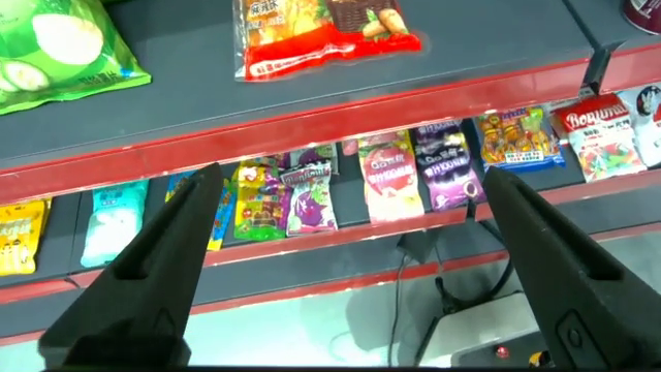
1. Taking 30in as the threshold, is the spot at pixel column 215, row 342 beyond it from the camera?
yes
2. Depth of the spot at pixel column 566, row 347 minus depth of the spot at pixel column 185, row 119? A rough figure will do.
-10in
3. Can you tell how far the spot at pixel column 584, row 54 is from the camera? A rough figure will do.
12in
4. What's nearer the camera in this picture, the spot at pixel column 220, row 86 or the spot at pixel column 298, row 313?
the spot at pixel column 220, row 86
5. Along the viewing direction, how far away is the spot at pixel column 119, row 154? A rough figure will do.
13in
